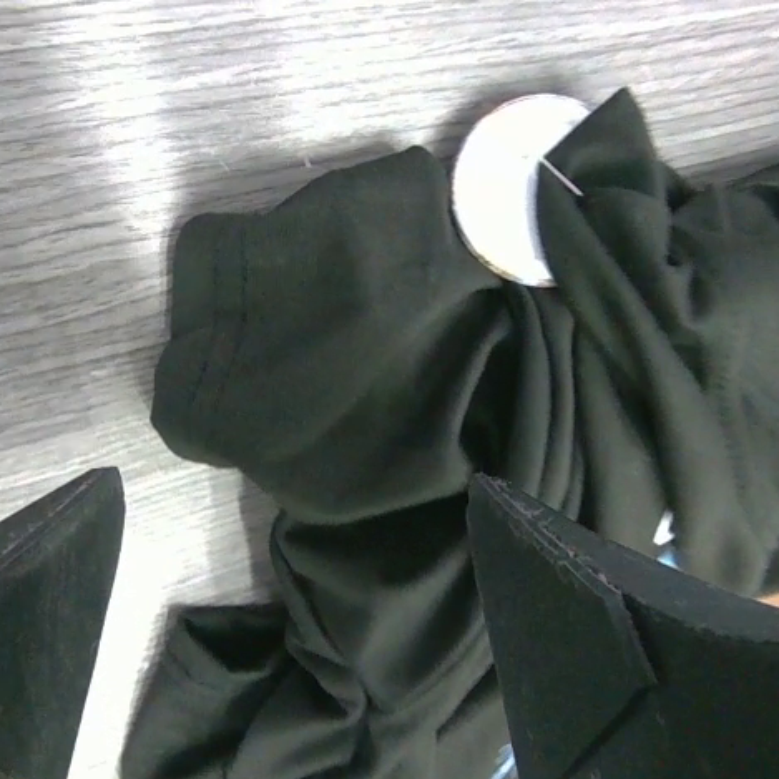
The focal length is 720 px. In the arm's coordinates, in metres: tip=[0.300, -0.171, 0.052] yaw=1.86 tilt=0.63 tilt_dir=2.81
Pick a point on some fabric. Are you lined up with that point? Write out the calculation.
Fabric: pixel (748, 381)
Where the gripper would land, going straight down: (271, 467)
Offset right in the picture ~ 0.103 m
Offset up in the picture ~ 0.017 m
Picture right, in the arm's axes = (cos(yaw), sin(yaw)) = (cos(1.86), sin(1.86)) = (-0.285, 0.958)
Picture up, in the arm's axes = (-sin(yaw), cos(yaw)) = (-0.958, -0.285)
Move = offset right * picture right + offset up * picture up = 0.103 * (-0.285, 0.958) + 0.017 * (-0.958, -0.285) = (-0.046, 0.094) m
New position = tip + move = (0.300, -0.171) + (-0.046, 0.094) = (0.254, -0.077) m
Distance to move = sqrt((-0.046)**2 + 0.094**2) = 0.105 m
Lined up (within 0.02 m)? 0.105 >= 0.02, so no
